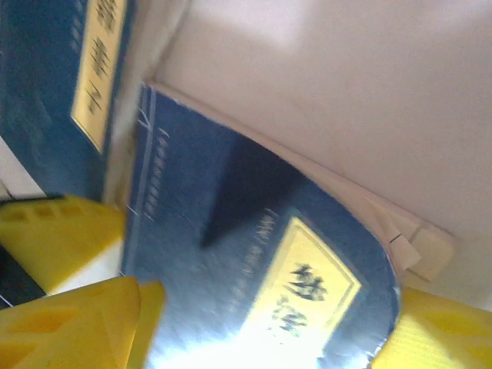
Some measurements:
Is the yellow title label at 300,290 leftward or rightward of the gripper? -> Right.
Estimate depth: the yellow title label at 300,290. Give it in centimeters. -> Approximately 11.0 cm.
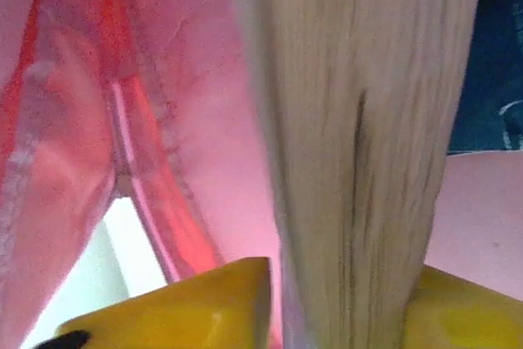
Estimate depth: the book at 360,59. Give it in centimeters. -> Approximately 6.4 cm.
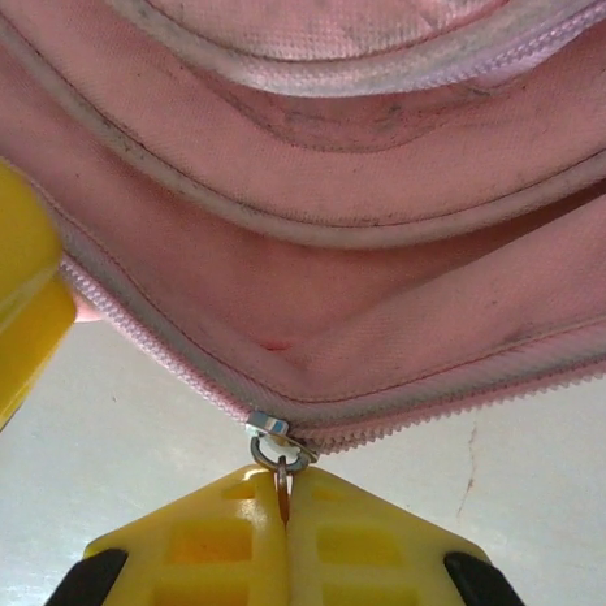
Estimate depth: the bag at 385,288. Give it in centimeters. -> Approximately 10.8 cm.
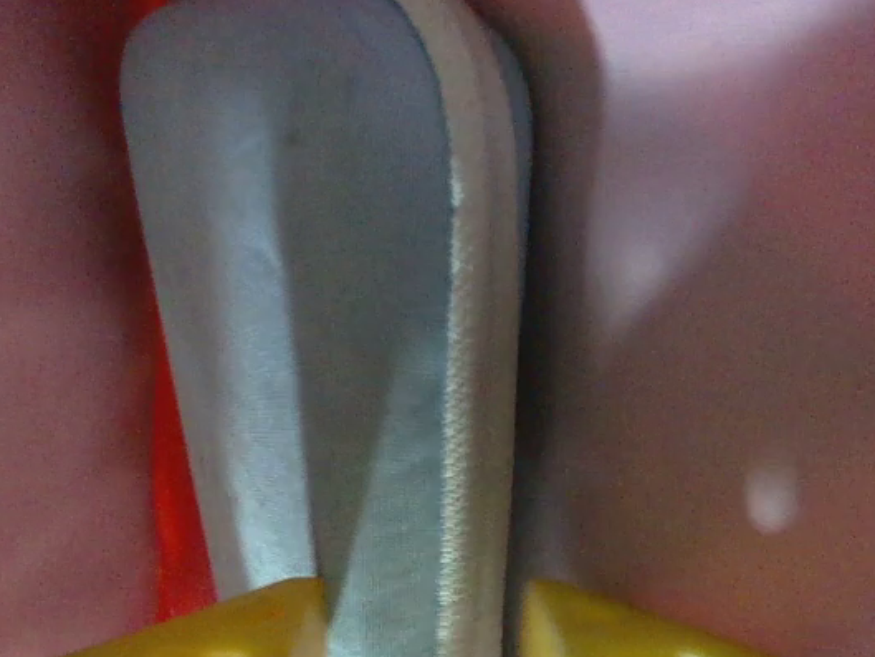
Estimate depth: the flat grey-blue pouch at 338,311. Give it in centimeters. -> Approximately 7.5 cm.
